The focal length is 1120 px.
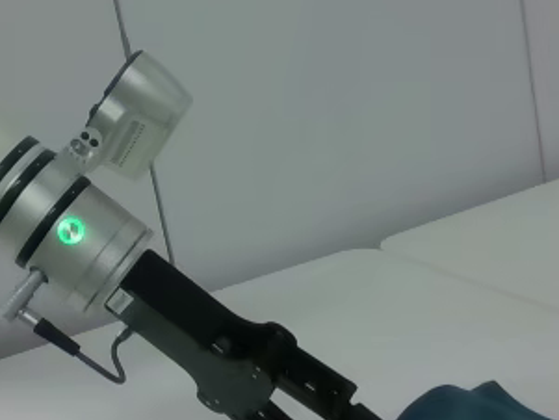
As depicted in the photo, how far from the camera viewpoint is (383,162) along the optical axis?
1.041 m

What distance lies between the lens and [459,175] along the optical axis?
1079 millimetres

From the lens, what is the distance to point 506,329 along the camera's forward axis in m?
0.781

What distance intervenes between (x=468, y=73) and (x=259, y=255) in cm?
26.3

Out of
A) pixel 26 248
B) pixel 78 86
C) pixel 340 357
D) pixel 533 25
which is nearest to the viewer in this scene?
pixel 26 248

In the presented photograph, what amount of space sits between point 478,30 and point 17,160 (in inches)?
23.64

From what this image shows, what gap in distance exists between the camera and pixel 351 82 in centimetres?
101.3

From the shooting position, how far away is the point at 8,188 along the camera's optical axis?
55.9 cm

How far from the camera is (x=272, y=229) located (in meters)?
1.007

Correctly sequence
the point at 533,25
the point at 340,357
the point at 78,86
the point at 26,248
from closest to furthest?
the point at 26,248, the point at 340,357, the point at 78,86, the point at 533,25

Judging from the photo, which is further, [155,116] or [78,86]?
[78,86]

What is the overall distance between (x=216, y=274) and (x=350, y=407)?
397 mm

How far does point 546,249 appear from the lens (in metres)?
0.920

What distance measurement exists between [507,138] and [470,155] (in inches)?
1.68

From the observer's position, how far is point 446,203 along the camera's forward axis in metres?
1.079

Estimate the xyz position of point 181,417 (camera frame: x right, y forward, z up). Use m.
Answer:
(-0.064, 0.737, -0.135)

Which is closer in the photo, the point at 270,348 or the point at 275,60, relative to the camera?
the point at 270,348

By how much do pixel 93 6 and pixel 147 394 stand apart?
326 mm

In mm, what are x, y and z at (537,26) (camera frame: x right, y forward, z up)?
(243, 1080, 173)

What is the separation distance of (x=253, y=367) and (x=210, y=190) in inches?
16.34

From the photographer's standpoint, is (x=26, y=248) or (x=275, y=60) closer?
(x=26, y=248)

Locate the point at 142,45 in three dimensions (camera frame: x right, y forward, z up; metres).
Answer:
(-0.114, 0.929, 0.137)

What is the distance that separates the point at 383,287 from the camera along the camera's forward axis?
2.981ft
